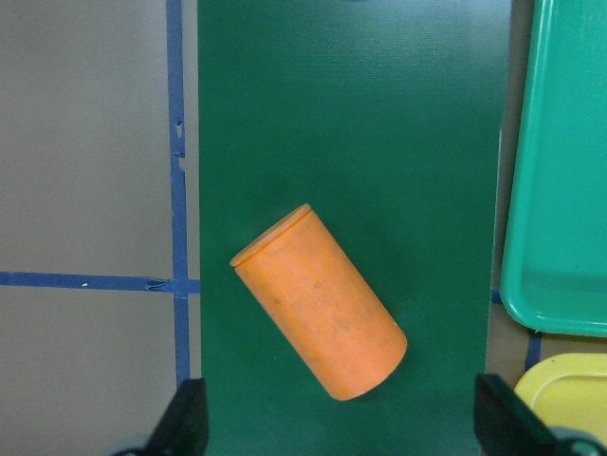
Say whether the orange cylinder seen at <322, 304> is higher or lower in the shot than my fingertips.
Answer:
higher
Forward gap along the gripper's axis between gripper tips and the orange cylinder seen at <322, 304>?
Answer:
0.03 meters
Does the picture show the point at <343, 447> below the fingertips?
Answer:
yes
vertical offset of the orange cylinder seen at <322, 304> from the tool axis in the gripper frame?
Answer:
0.02 meters up
